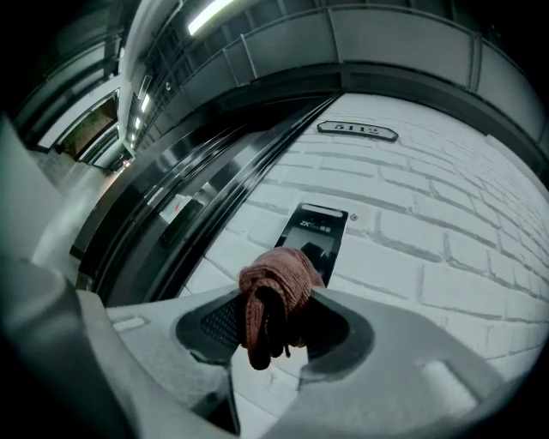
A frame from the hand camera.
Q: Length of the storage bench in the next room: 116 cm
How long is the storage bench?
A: 116 cm
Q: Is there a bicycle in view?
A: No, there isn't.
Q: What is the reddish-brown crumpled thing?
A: A bunched-up cloth.
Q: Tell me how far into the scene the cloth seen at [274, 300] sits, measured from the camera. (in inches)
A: Approximately 2.9 inches
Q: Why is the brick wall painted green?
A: It's white, not green.
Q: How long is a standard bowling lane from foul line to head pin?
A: It is 60 feet, or about 18.3 metres, long.
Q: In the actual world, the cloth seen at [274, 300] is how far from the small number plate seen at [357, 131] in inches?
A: Approximately 18.9 inches
